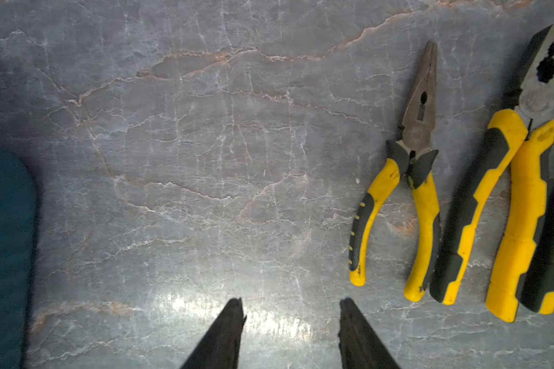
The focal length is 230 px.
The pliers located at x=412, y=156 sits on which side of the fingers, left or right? right
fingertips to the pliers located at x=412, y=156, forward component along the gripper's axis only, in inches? roughly 3.4 inches
